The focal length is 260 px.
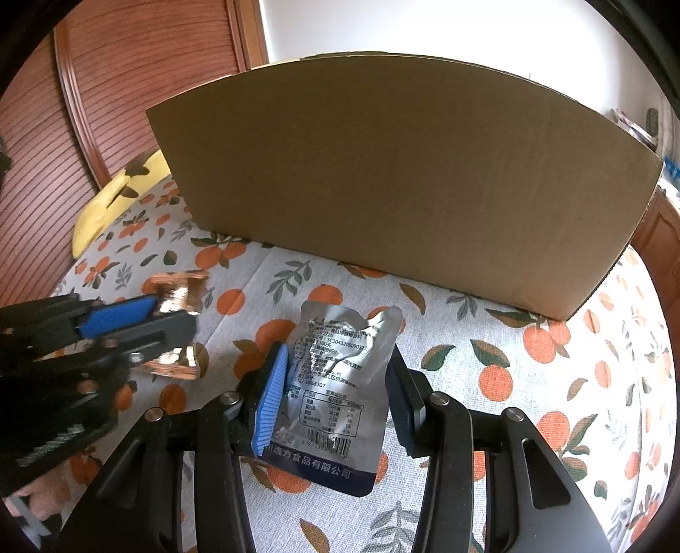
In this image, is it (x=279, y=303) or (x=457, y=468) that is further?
(x=279, y=303)

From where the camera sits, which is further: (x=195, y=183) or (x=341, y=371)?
(x=195, y=183)

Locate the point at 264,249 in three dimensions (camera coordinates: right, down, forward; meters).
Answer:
(-0.051, -0.023, 0.188)

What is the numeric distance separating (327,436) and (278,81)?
150mm

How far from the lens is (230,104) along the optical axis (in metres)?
0.103

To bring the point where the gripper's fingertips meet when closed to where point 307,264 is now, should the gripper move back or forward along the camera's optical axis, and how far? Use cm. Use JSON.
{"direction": "forward", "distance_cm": 4.5}

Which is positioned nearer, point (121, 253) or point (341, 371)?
point (341, 371)

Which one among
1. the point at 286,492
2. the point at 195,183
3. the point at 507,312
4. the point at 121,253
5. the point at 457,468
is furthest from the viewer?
the point at 121,253

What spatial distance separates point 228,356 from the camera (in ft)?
0.441

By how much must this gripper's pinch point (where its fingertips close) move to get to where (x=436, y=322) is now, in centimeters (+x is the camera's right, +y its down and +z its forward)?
(5.6, -1.4, 0.7)

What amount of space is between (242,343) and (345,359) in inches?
2.54

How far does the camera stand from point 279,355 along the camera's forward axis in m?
0.106

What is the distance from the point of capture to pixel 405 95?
0.076m

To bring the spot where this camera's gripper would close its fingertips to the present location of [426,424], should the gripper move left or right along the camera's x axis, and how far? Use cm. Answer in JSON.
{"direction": "right", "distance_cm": 2.8}

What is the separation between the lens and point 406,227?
0.416ft

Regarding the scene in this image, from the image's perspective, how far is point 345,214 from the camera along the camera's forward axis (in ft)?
0.450

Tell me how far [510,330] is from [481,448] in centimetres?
9.0

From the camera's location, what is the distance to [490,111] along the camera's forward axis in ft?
0.216

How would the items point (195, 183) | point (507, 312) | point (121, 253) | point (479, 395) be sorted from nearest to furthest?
point (479, 395)
point (507, 312)
point (195, 183)
point (121, 253)

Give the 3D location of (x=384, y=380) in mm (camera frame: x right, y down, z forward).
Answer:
(21, 41, 102)

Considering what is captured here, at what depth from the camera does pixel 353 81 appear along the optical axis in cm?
7.8

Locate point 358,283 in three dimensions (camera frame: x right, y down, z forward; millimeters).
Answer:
(15, 2, 160)

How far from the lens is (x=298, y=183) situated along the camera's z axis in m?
0.132

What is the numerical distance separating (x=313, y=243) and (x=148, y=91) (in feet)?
2.710

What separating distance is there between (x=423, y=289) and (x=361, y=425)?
0.293 ft

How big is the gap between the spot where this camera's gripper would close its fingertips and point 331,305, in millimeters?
24

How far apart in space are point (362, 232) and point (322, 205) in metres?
0.026
